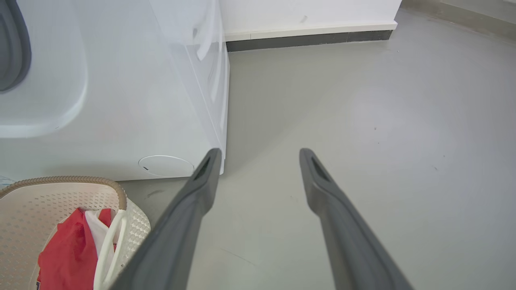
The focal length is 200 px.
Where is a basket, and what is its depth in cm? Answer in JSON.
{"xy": [40, 200], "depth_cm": 40.0}
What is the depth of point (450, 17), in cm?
86.5
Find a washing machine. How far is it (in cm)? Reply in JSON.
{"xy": [115, 63], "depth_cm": 22.4}
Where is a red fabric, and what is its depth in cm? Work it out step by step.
Position in the image: (67, 259)
Endpoints: (44, 249), (95, 249)
Span in the image = 95 - 44 = 51 px
Actual span ≈ 9.4 cm
Depth = focal length × actual span / span in the image = 200 × 9.4 / 51 = 36.9 cm
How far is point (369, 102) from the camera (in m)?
0.624
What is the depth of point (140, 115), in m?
0.297
